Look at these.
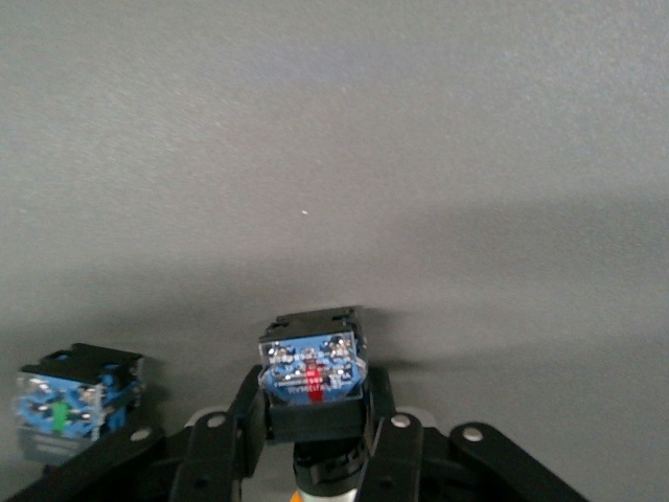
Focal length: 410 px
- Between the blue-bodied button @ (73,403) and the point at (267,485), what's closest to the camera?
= blue-bodied button @ (73,403)
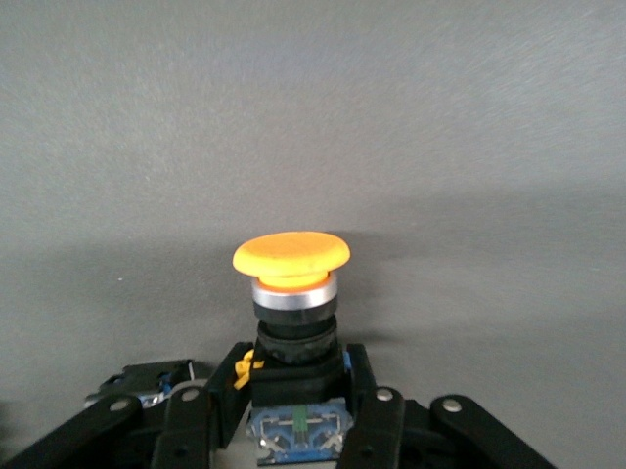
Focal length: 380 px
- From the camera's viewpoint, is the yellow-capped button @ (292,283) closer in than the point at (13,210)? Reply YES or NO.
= YES.
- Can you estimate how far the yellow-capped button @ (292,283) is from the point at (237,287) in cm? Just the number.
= 5
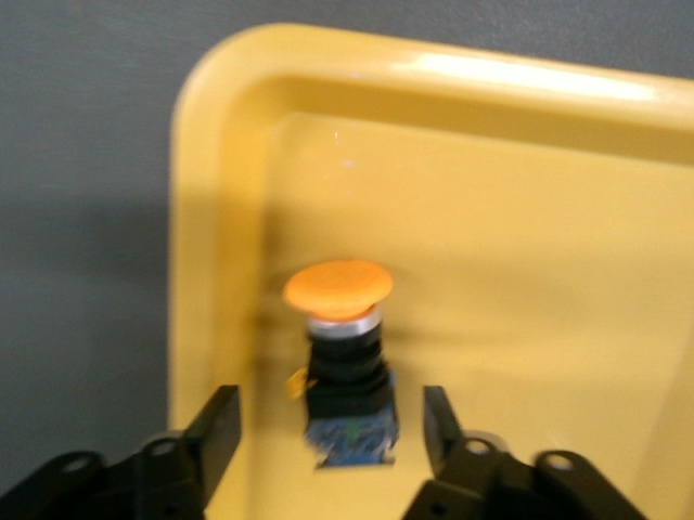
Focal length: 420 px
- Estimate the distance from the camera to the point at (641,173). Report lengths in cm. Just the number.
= 16
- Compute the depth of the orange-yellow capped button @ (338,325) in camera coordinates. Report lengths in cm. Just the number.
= 14
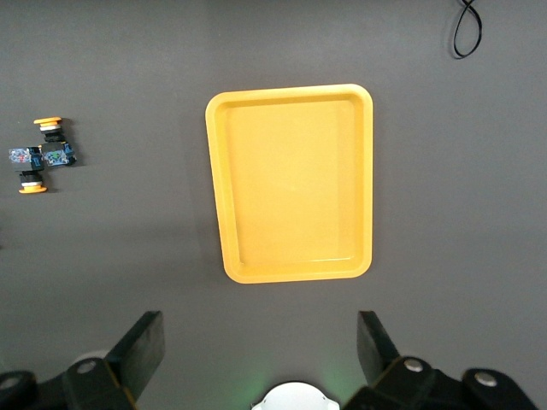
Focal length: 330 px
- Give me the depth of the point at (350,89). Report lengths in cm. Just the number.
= 51
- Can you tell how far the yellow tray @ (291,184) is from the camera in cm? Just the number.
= 58
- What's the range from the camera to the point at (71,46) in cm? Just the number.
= 53
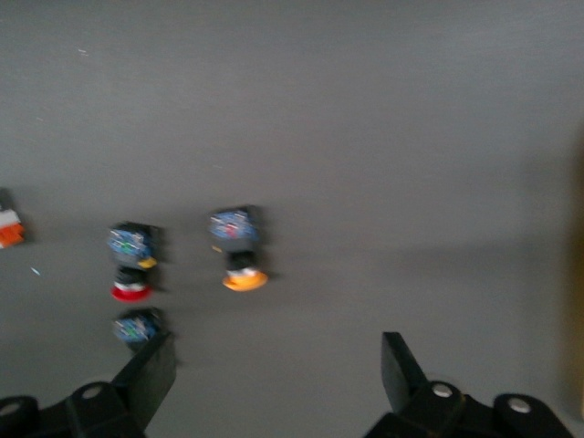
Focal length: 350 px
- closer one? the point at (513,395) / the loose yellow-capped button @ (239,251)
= point at (513,395)
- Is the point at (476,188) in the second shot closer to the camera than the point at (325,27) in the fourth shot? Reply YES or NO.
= YES.
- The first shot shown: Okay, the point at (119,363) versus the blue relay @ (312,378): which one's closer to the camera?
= blue relay @ (312,378)
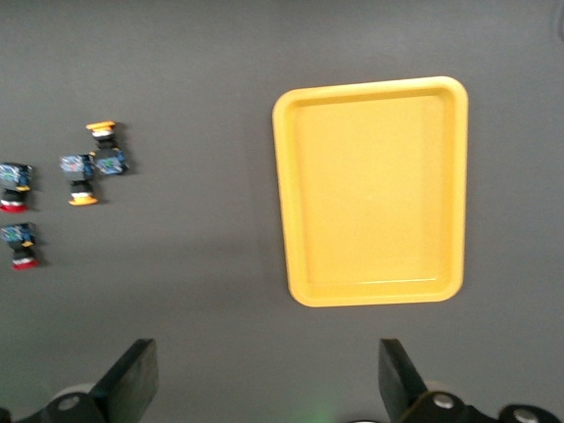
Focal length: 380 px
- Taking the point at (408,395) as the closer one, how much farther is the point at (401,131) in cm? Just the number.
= 44
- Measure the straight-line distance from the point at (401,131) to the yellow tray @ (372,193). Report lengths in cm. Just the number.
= 10
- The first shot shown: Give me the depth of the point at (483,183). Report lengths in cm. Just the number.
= 15
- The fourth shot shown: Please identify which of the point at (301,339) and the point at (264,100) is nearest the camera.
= point at (264,100)
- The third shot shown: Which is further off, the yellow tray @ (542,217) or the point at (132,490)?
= yellow tray @ (542,217)
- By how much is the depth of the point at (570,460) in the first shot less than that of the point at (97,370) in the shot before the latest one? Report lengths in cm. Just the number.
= 27
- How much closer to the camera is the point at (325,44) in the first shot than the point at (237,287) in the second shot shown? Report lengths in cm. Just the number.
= 2
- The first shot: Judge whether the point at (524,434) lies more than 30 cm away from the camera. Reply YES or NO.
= NO.
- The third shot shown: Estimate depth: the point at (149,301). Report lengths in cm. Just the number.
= 18
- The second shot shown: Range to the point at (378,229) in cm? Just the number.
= 16
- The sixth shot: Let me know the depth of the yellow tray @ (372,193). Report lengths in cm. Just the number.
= 58
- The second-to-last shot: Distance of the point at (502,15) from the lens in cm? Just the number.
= 28
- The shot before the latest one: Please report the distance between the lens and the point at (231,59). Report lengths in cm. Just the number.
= 31
